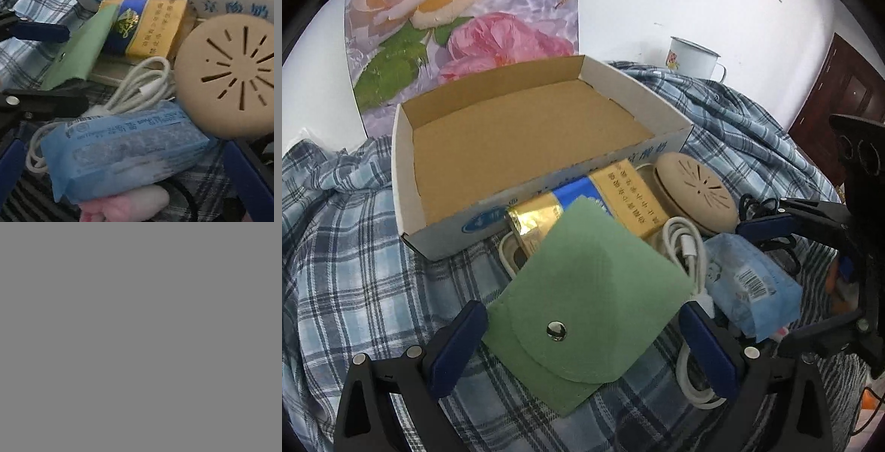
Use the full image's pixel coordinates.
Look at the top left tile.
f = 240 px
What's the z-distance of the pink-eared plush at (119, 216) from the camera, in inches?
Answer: Roughly 4.1in.
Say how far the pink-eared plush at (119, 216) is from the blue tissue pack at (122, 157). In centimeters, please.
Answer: It comes to 2.9cm.
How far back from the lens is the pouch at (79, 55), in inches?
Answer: Maybe 6.5in.
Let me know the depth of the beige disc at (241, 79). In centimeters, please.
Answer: 12.4cm.
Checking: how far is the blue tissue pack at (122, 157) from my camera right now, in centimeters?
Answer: The camera is 10.5cm from the blue tissue pack at (122, 157).
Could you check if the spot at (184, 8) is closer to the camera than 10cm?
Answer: No
